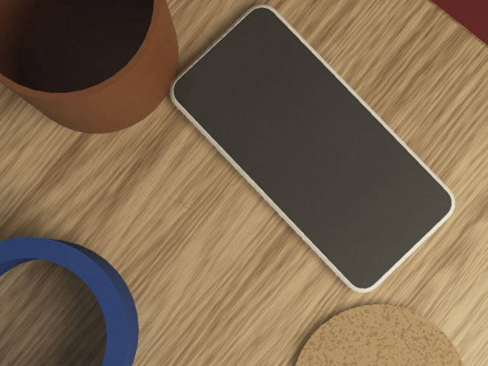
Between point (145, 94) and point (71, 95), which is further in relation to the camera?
point (145, 94)

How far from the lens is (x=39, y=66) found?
1.752ft

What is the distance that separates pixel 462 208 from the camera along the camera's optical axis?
531 millimetres

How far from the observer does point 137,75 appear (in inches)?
17.45

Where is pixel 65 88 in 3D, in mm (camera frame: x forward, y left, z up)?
(533, 94, 50)

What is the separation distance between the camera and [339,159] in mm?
525

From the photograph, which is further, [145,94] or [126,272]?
[126,272]

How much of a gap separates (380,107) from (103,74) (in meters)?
0.148

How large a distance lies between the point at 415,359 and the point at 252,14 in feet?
0.655

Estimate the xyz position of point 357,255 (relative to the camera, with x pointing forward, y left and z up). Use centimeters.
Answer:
(52.1, -5.9, -3.8)

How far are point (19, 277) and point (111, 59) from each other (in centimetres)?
12.5

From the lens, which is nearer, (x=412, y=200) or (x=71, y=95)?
(x=71, y=95)

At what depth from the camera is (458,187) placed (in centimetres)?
53.2

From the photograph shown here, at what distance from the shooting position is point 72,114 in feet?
1.534

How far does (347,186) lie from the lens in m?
0.524

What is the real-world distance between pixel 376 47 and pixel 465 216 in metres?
0.101

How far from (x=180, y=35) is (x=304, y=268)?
0.463 feet

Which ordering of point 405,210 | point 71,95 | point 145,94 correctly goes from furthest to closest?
1. point 405,210
2. point 145,94
3. point 71,95

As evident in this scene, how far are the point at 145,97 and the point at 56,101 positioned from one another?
0.232 feet

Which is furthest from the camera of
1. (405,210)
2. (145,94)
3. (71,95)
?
(405,210)

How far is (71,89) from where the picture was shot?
0.533 meters

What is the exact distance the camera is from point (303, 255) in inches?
20.85

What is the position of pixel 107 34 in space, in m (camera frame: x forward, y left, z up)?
(0.535, 0.072, 0.079)
